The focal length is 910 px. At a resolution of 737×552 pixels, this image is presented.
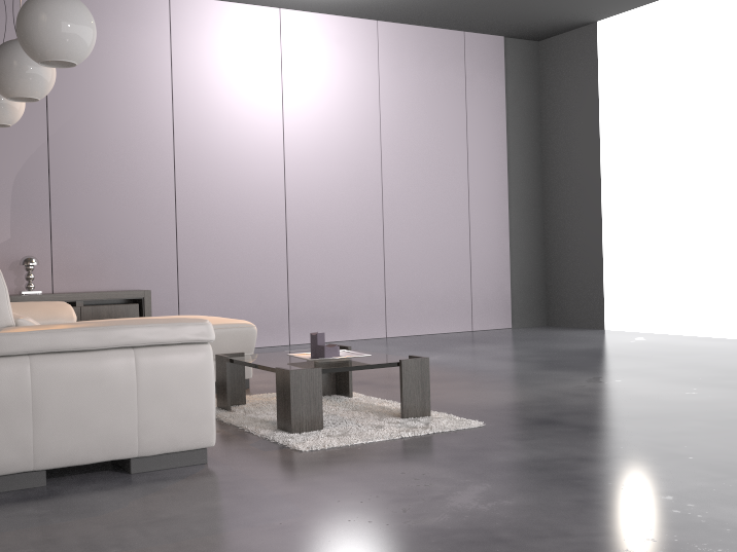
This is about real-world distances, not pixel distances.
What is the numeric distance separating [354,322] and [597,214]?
2.62 metres

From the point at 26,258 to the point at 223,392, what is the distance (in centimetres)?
301

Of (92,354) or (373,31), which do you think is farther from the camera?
(373,31)

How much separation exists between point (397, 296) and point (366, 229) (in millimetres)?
713

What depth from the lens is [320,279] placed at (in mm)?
8286

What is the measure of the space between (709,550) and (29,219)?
6044 millimetres

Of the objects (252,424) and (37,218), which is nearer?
(252,424)

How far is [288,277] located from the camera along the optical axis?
320 inches

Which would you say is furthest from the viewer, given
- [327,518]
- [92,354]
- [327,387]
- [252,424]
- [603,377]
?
[603,377]

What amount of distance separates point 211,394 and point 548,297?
6.69m

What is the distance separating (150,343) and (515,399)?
6.97 ft

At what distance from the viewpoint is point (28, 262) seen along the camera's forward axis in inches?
268

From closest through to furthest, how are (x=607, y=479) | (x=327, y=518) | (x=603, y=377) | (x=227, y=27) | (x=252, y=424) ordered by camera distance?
(x=327, y=518)
(x=607, y=479)
(x=252, y=424)
(x=603, y=377)
(x=227, y=27)

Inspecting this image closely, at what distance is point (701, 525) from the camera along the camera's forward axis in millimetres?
2418

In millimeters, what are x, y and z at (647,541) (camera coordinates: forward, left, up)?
(2303, -708, -673)

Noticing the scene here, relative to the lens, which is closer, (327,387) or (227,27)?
(327,387)

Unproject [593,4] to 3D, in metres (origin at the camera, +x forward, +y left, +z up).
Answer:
(8.20, -2.04, 2.46)

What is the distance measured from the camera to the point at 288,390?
384cm

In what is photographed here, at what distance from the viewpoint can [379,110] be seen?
8.59 metres

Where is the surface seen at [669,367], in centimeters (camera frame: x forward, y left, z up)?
(578, -192, -58)

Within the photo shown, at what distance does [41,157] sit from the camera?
7.10 m

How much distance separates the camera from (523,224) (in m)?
9.46

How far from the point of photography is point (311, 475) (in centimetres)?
314
